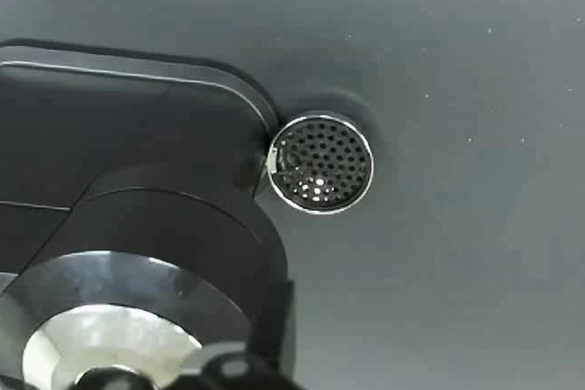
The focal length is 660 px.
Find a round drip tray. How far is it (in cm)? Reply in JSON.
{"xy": [322, 163], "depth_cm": 55.4}
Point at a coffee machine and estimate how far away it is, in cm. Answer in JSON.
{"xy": [151, 130], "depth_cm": 46.4}
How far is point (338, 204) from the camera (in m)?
0.57
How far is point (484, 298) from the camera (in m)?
0.64
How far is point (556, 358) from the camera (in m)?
0.67
